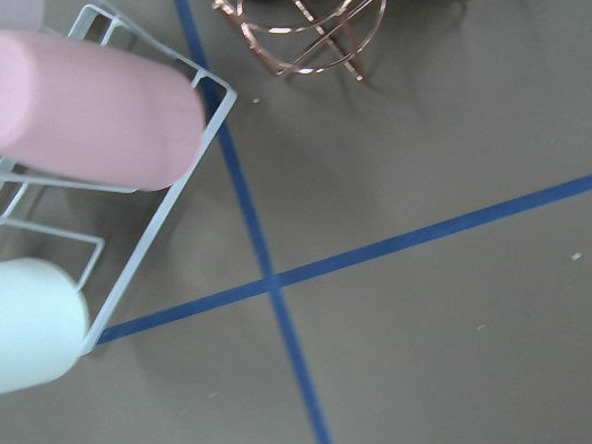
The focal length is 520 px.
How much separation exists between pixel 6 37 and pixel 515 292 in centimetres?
31.1

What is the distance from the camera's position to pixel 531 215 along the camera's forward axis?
0.332m

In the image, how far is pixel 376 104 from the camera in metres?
0.356

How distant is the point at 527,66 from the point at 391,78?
0.286ft

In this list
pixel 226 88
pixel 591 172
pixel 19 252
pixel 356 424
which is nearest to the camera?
pixel 591 172

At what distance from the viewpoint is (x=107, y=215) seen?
1.295ft

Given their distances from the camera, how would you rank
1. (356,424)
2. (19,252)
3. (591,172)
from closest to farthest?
(591,172) → (356,424) → (19,252)

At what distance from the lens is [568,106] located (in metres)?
0.330

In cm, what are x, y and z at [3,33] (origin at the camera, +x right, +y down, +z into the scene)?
(-12.7, -8.2, 23.7)

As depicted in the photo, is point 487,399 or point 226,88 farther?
point 226,88

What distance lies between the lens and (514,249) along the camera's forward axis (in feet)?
1.093

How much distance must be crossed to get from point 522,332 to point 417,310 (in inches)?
2.68

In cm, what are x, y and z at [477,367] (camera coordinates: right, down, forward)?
(11.8, 9.5, 33.5)

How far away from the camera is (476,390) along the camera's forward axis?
0.335 metres

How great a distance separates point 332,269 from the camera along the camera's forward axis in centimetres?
35.8

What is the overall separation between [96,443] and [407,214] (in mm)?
283

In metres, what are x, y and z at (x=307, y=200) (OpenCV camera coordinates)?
(0.008, -0.015, 0.363)

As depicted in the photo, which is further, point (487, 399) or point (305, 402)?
point (305, 402)

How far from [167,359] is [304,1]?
0.272 m

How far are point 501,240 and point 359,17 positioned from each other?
0.177 meters

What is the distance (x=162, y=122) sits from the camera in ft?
0.927

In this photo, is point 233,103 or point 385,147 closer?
point 385,147

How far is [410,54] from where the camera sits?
352mm
